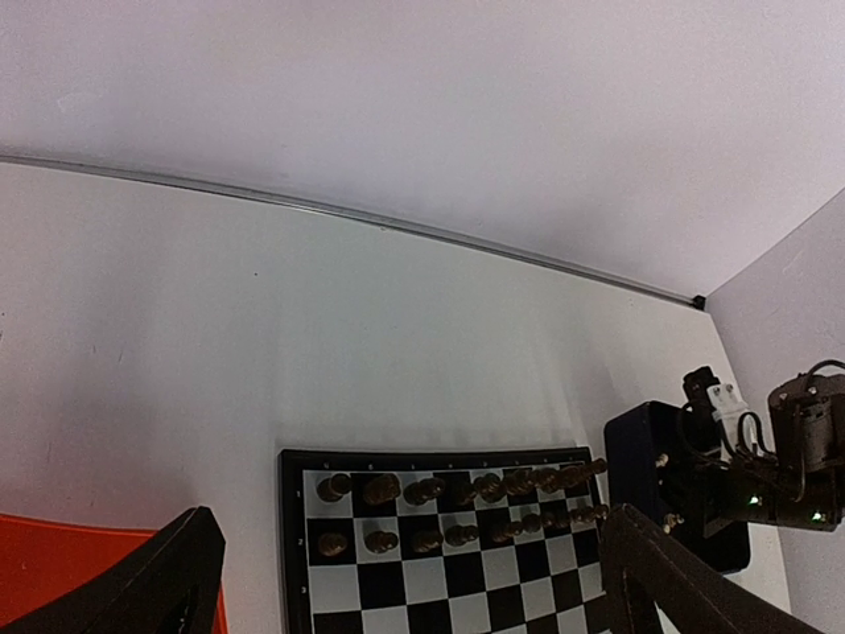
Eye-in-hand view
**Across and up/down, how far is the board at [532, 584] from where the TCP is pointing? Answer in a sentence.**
That's 9.5 centimetres to the right and 23.1 centimetres down.

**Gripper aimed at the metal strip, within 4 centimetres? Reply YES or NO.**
NO

